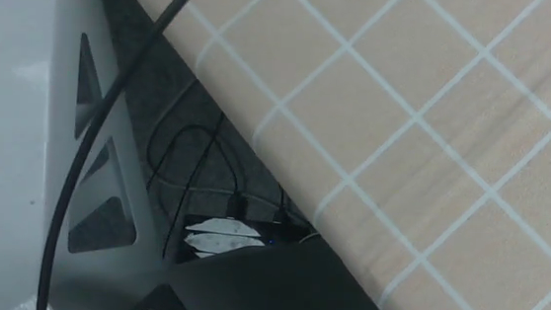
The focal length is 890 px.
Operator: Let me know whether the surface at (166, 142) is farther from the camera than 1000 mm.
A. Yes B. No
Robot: A.
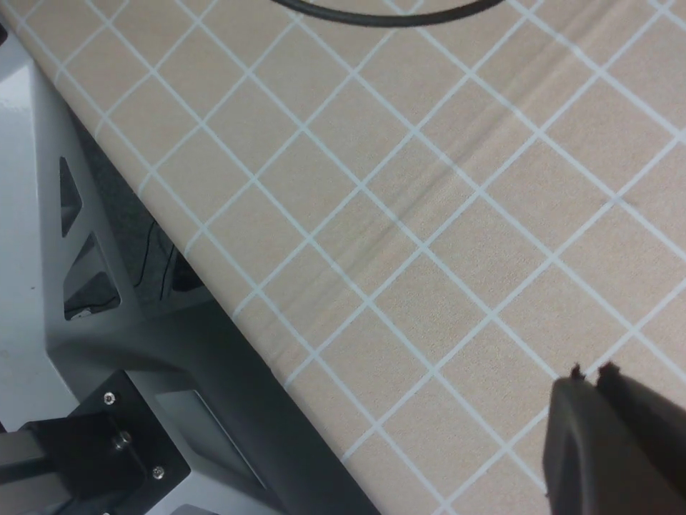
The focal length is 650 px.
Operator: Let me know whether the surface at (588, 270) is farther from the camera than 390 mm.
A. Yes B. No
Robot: B.
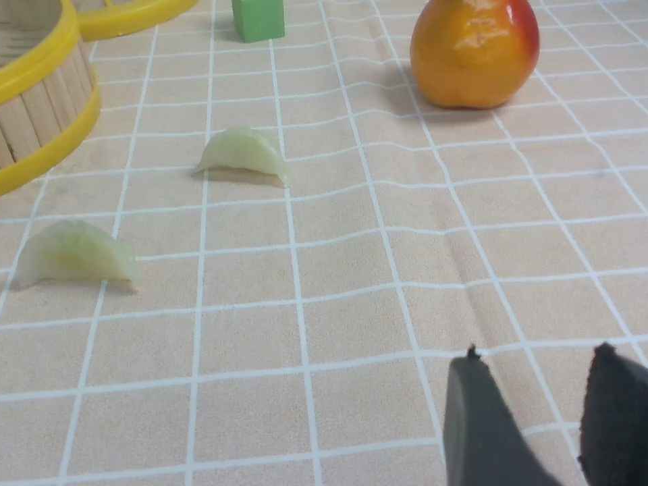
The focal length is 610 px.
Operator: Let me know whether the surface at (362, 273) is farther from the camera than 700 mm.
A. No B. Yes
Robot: A.
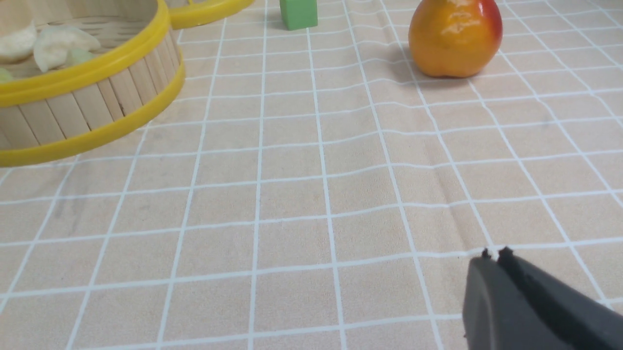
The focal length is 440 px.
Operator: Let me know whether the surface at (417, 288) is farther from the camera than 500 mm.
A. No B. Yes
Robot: A.
